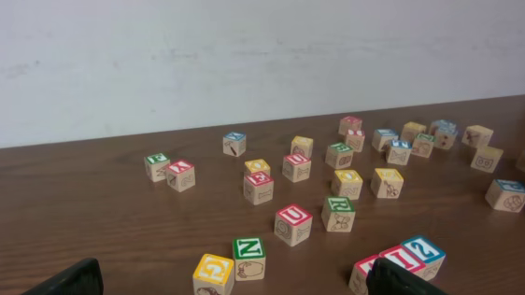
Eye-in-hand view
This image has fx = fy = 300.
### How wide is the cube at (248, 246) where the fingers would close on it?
Best guess: 0.030 metres.

